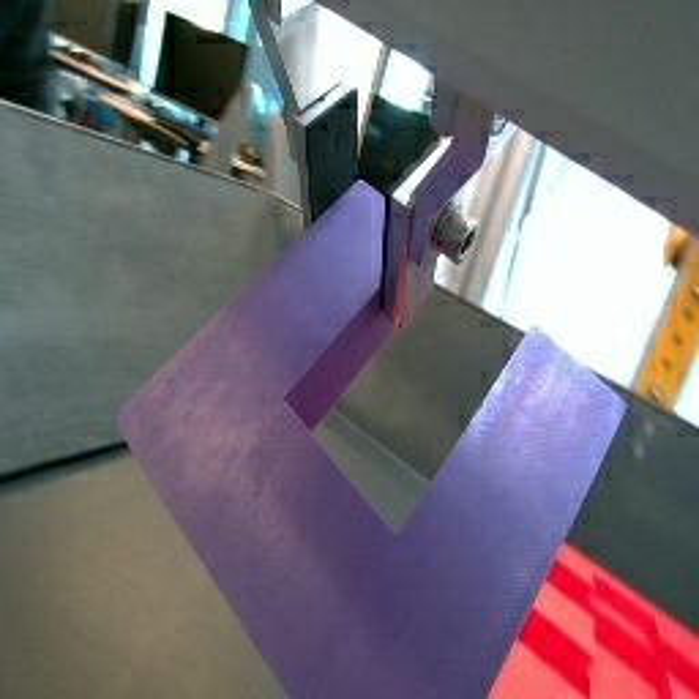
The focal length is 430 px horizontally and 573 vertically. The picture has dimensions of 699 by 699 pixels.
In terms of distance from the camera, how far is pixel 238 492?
0.484ft

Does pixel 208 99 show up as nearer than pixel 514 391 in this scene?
No

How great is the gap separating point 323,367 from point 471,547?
0.076m

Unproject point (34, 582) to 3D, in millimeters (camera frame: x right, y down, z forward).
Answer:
(-156, 89, 214)

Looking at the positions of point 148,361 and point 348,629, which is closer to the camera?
point 348,629

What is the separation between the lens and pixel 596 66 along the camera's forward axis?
8.3cm

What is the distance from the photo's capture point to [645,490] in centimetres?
37.7

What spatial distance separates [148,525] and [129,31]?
3906 mm

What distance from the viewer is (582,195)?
0.496 meters

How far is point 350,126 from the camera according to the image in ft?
0.644

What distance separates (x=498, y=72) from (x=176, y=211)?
1.269 ft

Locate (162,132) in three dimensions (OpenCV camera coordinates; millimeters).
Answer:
(-866, -785, 2043)

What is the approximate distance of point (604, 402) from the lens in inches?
6.44

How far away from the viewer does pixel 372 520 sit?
0.144 metres

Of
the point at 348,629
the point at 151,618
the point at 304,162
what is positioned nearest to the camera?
the point at 348,629

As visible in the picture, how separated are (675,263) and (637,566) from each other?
218 millimetres

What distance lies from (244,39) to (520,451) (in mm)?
3474

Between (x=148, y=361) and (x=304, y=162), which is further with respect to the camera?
(x=148, y=361)

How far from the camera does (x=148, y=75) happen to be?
328.9cm

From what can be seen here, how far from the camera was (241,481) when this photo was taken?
14.9 centimetres

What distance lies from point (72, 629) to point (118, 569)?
35 millimetres

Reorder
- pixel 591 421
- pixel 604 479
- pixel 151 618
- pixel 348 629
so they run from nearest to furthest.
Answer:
pixel 348 629 → pixel 591 421 → pixel 151 618 → pixel 604 479

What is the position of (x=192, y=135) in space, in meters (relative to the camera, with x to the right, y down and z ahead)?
(-0.738, -0.794, 2.095)
